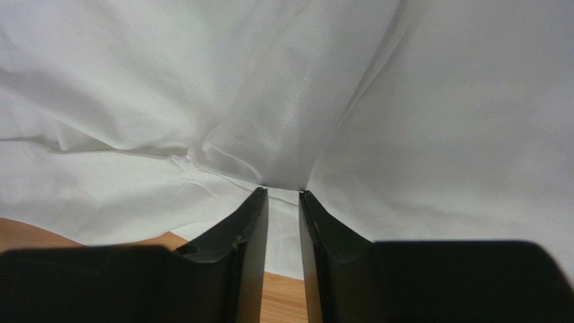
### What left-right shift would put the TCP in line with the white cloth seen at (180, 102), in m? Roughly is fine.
0.06 m left

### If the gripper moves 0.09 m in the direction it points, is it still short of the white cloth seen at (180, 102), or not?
no

